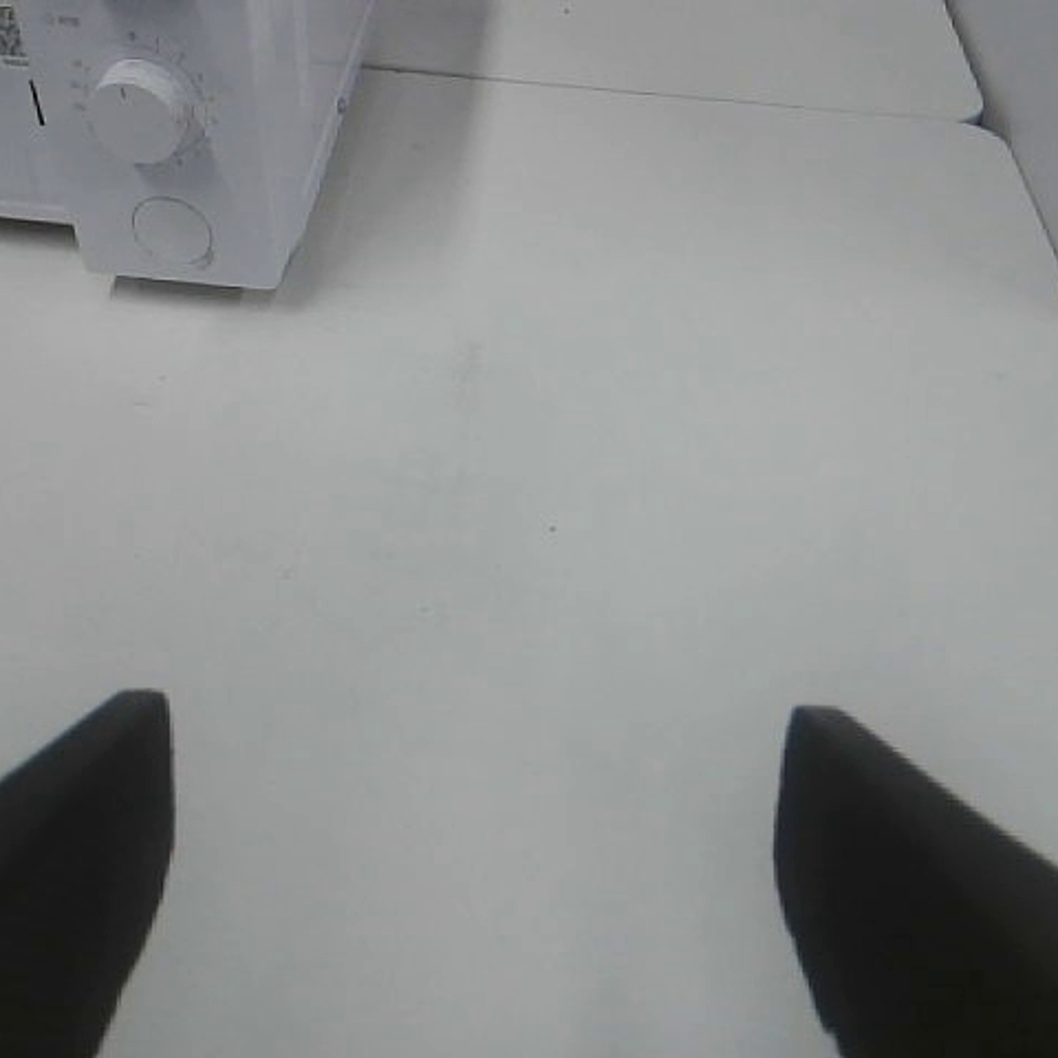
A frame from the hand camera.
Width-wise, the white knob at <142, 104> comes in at 4.1 cm.
